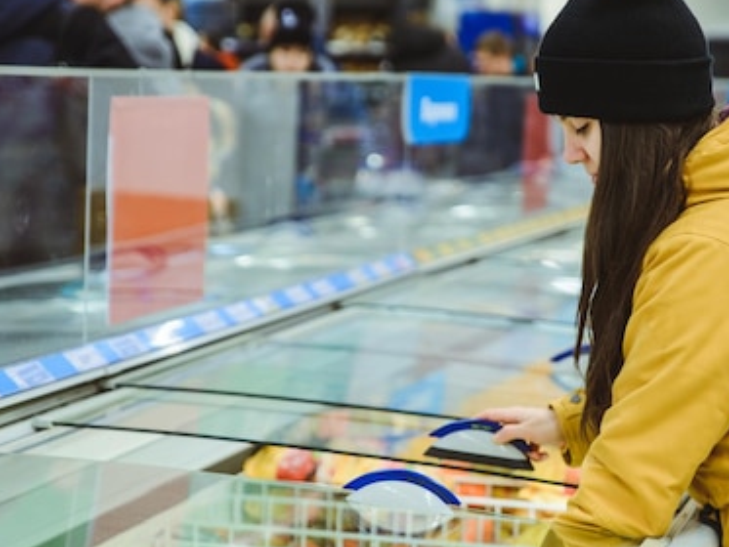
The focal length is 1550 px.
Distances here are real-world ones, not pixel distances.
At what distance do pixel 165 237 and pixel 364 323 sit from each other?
0.68m

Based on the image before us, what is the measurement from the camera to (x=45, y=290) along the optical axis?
3.04 m

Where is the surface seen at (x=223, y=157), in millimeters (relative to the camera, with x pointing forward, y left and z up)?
(4062, 365, 302)

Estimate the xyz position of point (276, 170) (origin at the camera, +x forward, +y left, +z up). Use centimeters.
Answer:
(464, 26, 31)

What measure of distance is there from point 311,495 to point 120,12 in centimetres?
330

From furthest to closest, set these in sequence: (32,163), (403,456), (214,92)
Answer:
(214,92) → (32,163) → (403,456)

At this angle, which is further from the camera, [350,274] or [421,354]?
[350,274]

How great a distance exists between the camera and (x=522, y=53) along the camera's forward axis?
10.1 metres

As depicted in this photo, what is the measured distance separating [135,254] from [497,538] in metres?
1.26

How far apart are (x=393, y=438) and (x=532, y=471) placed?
364mm

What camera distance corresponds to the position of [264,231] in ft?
14.7

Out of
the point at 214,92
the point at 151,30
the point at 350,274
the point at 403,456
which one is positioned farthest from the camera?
the point at 151,30

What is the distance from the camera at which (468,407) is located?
2944 mm

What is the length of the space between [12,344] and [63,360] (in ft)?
0.40

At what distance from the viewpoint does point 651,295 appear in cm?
183

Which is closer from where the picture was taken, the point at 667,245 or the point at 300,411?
the point at 667,245

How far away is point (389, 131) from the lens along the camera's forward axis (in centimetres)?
505

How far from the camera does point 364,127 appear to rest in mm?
4977

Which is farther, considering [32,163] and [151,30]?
[151,30]

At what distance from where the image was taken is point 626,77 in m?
1.87

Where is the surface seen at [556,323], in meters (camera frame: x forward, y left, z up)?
(3.89, -0.48, -0.13)

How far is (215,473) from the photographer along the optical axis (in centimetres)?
241

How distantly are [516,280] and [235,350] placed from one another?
1.44m
